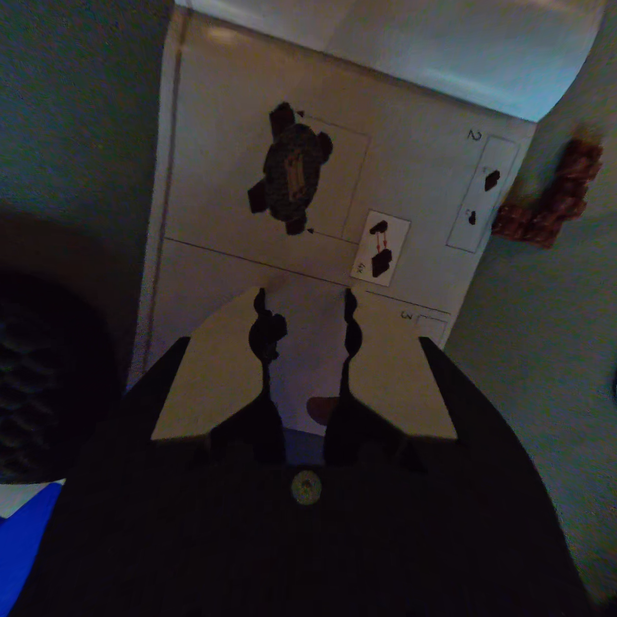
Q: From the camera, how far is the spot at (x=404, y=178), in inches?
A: 5.3 inches or so.
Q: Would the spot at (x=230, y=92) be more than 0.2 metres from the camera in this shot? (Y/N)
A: N
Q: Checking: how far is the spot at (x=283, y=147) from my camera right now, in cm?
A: Roughly 12.9 centimetres from the viewpoint.
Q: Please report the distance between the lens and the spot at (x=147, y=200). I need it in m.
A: Maybe 0.134 metres.
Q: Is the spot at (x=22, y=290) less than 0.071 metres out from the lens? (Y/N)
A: N
